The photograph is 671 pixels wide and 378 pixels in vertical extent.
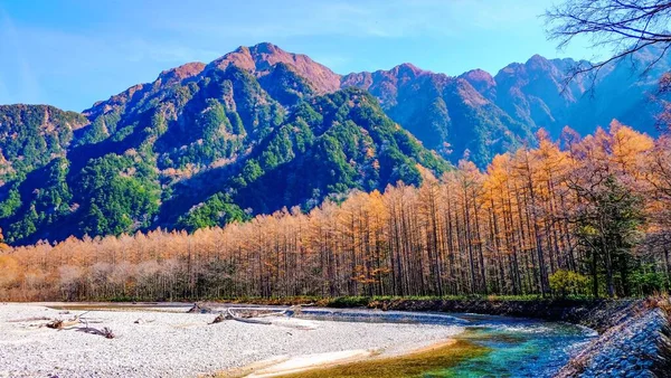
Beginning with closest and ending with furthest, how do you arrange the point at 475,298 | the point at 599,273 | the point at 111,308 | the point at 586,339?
the point at 586,339, the point at 599,273, the point at 475,298, the point at 111,308

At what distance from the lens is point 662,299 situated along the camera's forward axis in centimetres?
1488

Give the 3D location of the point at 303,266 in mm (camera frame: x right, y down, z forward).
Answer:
(-5739, 13994, 73000)

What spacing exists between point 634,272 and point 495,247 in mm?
14776

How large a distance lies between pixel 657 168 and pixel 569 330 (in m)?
10.1

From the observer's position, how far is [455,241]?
57.8 m

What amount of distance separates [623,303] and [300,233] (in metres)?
57.6

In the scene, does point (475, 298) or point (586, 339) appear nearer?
point (586, 339)

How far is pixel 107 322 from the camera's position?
97.9 feet

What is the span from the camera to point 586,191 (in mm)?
27609

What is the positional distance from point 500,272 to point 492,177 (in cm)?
1058

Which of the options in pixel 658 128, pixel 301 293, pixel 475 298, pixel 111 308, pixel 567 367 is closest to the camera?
pixel 658 128

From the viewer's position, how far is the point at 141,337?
885 inches

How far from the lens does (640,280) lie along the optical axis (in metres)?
28.6

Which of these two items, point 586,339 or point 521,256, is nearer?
point 586,339

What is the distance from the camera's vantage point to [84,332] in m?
23.2

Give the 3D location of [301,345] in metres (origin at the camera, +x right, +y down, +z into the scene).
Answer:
(-1.76, 8.06, 20.94)

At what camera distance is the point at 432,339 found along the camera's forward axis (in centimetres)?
2208

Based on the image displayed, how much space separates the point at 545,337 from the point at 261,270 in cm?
6210

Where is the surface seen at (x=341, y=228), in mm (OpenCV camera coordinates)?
(947, 6111, 62406)

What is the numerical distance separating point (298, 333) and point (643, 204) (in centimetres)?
2555

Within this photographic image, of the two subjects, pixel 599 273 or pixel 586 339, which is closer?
pixel 586 339

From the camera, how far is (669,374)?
7.34m
